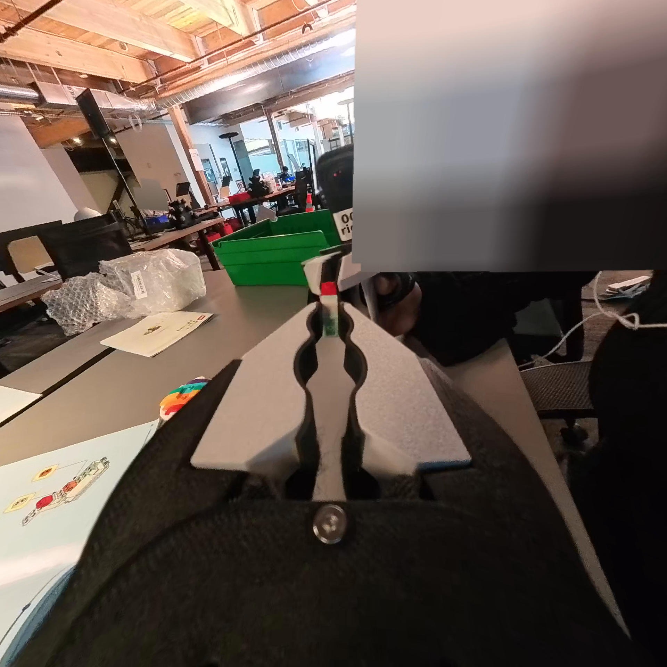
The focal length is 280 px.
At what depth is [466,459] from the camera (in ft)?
0.214

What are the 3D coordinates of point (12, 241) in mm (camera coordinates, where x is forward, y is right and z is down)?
(1826, -2095, -602)

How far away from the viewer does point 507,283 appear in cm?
29.8

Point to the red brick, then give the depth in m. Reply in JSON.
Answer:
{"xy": [328, 287], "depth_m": 0.146}

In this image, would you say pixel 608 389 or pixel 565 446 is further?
pixel 565 446

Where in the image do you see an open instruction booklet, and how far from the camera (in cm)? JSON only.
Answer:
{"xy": [54, 487], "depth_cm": 24.4}

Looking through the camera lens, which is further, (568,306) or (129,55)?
(129,55)

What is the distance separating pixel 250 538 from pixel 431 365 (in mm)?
71

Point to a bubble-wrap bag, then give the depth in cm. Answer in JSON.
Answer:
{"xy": [126, 285], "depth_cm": 57.7}

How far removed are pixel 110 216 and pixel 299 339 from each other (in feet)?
7.555

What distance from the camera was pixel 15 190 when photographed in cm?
497.7

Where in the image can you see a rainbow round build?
(182, 393)

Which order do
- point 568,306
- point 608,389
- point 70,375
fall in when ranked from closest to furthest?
1. point 608,389
2. point 70,375
3. point 568,306

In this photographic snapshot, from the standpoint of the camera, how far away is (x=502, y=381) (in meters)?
0.247

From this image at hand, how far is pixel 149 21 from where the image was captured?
13.879ft

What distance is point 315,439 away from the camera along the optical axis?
228 mm

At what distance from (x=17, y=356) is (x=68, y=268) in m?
1.871

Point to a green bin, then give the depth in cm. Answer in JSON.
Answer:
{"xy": [267, 252], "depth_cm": 53.4}

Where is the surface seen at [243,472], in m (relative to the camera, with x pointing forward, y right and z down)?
(0.062, -0.020, 0.031)

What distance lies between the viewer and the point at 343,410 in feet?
0.840

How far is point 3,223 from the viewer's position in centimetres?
485.7

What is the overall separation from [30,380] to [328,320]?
1.846 ft

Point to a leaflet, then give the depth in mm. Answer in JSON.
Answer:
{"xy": [158, 332], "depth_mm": 496}
